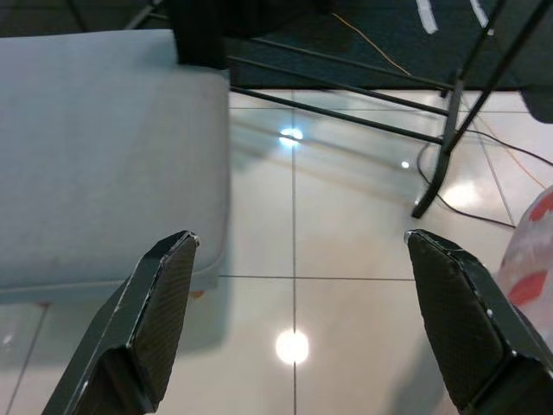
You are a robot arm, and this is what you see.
Report the depth value at the point at (249,312). Tell me briefly. -> Somewhere near 81.4 centimetres.
Depth check: is the point at (128,137) in front of the point at (345,236) from the camera's point of view? Reply YES or NO. -> YES
depth check: the point at (348,295) beyond the point at (297,108)? Reply YES or NO. -> NO
Q: distance between the point at (249,312) and the point at (348,295)? Tell me briefly. -> That's roughly 24.1 centimetres.
the camera and the point at (177,193) more than 70 centimetres apart? Reply YES or NO. -> NO
how far away is the point at (280,179) from the camera in this shot
Tell me briefly. -> About 100.1 centimetres.
Could you tell me how far apart the point at (297,108) and the point at (345,236) really are? Tell me briefly. -> It comes to 47.2 centimetres.
